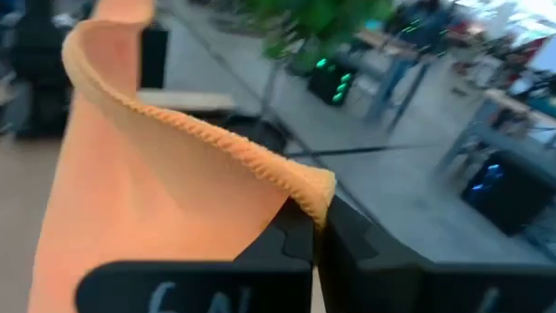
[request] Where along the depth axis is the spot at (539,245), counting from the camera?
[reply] roughly 2.387 m
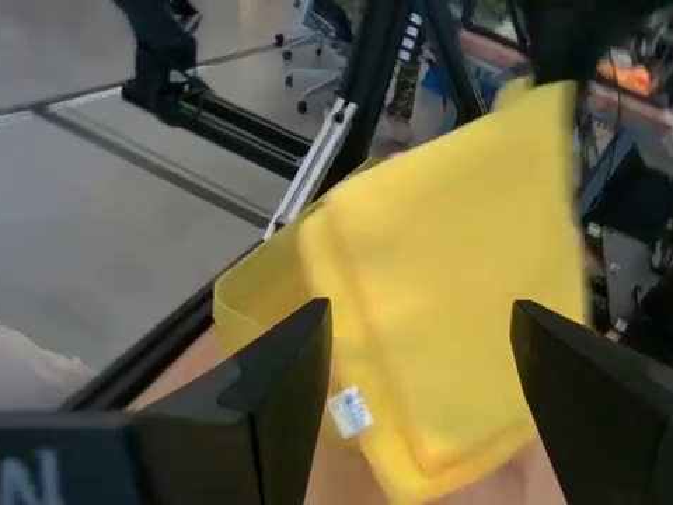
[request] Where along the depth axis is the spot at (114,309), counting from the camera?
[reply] roughly 1.271 m
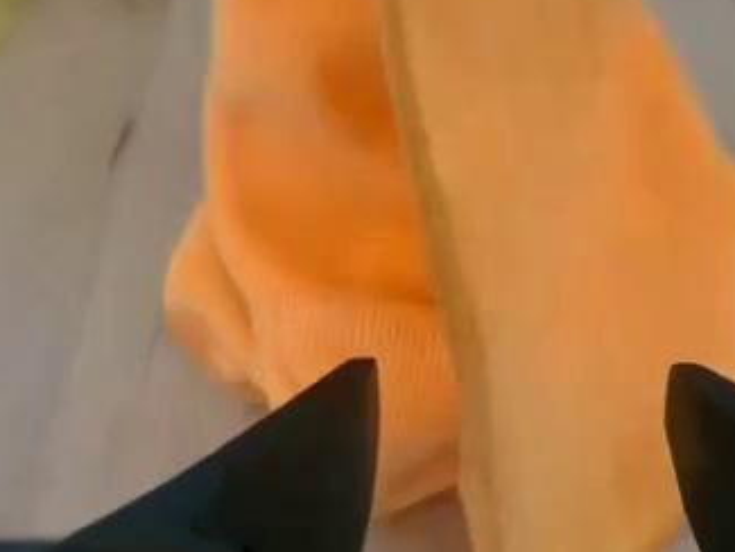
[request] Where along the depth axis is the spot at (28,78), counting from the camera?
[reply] roughly 0.273 m
